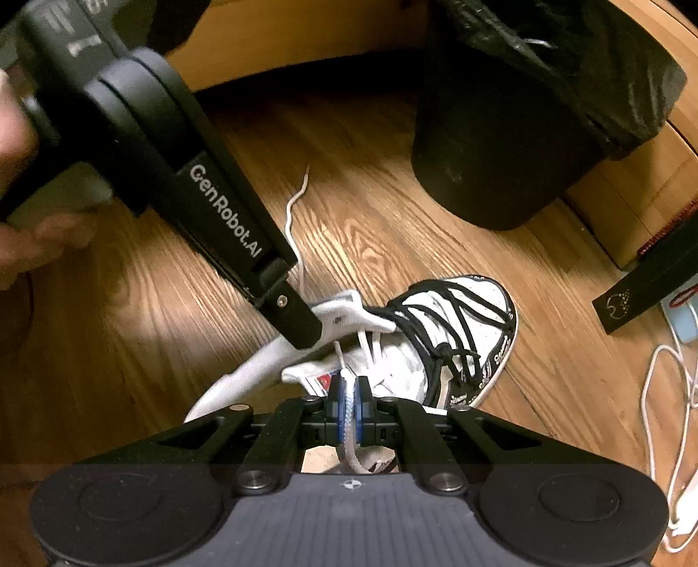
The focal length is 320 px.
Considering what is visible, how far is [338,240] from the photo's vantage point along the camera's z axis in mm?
322

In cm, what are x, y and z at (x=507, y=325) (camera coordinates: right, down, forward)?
(12.7, 1.3, 23.9)

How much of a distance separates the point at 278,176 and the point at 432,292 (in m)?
0.238

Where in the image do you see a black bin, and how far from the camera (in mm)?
(515,144), 236 mm

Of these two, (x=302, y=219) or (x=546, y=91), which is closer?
(x=546, y=91)

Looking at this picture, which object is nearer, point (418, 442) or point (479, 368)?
point (418, 442)

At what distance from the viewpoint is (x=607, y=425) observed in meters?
0.268

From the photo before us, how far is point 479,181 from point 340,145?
193mm

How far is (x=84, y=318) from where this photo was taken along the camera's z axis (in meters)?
0.247

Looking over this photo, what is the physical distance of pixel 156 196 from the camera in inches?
2.52

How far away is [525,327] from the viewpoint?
1.010ft

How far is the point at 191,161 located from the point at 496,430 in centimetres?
10.0

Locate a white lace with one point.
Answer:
(348, 415)

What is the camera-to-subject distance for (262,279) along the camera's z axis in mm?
96

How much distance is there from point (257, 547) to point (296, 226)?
313 millimetres

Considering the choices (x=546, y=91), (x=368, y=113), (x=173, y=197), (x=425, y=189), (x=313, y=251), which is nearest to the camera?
(x=173, y=197)

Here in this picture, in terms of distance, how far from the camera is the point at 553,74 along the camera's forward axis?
0.475 feet

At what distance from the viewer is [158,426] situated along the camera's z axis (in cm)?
22.0

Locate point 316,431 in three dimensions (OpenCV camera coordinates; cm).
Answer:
(-1.0, 3.8, 9.5)
